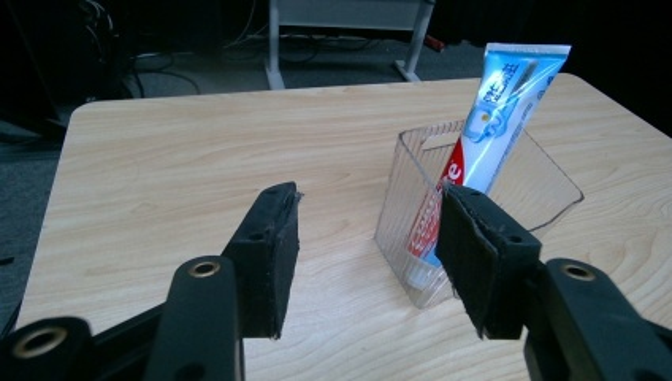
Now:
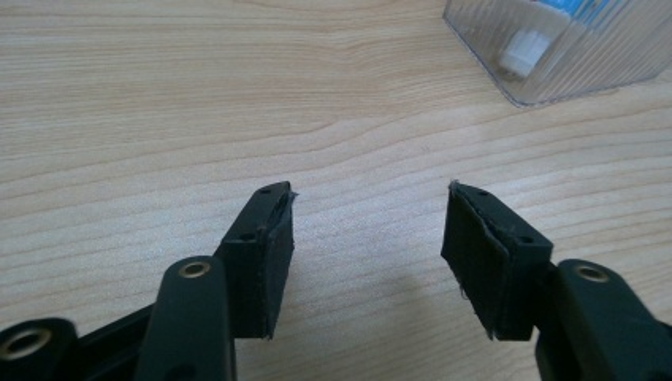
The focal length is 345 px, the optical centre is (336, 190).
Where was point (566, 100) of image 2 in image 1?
[448, 299]
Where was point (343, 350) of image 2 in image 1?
out of view
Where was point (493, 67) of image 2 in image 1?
[403, 282]
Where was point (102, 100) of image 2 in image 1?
hidden
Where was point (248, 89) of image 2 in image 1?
hidden
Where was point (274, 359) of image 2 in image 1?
out of view
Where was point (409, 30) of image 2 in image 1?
[353, 253]
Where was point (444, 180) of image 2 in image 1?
[374, 371]
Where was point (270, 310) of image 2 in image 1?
on the gripper
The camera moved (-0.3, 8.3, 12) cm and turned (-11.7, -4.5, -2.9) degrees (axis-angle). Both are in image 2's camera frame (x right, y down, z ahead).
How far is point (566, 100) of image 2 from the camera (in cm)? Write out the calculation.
Same point in image 1: (448, 299)
Lens distortion: small
Without the rotation = (448, 299) rotated by (11.7, 4.5, 2.9) degrees = (469, 233)
Shift in y = 233 − 100 = 133 px
Pixels from centre = 233 − 190 = 43 px
Depth = (focal length × move down − pixels from centre × move ahead) ÷ shift = (345 × 8.3 − 43 × 12) ÷ 133 = (2863.5 − 516) ÷ 133 = 2347.5 ÷ 133 = 17.7 cm
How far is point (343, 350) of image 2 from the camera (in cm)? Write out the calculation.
Same point in image 1: out of view, so can't triangulate
Depth by eye ≈ 10.5 cm
